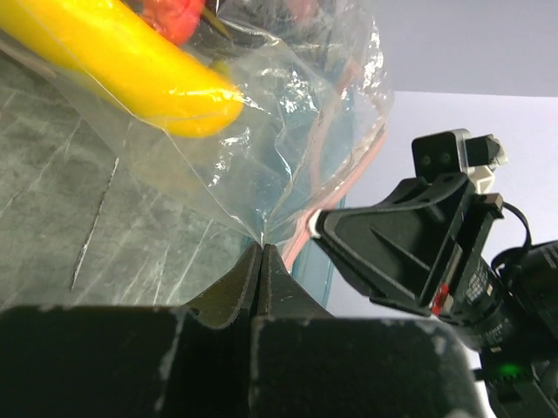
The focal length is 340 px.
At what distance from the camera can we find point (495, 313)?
249 millimetres

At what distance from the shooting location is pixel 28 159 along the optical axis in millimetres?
157

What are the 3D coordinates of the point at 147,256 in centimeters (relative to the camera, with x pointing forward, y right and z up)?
(24.7, -9.4, -3.3)

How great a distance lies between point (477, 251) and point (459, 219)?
0.02 m

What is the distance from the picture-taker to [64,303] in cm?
18.6

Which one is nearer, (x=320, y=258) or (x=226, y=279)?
(x=226, y=279)

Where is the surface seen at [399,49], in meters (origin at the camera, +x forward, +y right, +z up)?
(0.743, 0.268, 0.356)

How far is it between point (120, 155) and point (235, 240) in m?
0.20

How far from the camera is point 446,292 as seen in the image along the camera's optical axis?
0.684 ft

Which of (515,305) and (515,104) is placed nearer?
(515,305)

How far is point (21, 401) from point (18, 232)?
0.16 metres

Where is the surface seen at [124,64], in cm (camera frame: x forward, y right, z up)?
(13.5, -6.1, 5.8)

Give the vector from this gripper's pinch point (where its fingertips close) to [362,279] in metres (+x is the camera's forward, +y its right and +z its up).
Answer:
(0.069, 0.060, -0.026)

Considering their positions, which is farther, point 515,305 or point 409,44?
point 409,44

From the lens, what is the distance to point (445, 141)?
27.5 centimetres

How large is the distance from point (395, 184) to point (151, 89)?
74.4 cm

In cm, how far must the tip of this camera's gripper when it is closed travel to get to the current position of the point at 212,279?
21.3

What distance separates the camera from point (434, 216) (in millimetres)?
224

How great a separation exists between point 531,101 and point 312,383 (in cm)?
97.9

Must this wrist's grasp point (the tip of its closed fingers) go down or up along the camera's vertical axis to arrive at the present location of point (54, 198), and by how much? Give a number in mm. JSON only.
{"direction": "up", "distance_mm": 24}

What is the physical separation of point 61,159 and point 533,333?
1.105ft

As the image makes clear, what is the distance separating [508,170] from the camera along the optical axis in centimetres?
74.8

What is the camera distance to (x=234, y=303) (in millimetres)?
82

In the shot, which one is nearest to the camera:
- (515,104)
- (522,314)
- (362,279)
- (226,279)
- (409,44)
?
(226,279)

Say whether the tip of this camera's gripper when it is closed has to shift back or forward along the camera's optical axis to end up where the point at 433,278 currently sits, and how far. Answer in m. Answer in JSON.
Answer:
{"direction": "forward", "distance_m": 0.059}

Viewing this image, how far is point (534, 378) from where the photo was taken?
0.815ft

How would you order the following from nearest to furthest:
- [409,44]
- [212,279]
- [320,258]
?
[212,279] < [320,258] < [409,44]
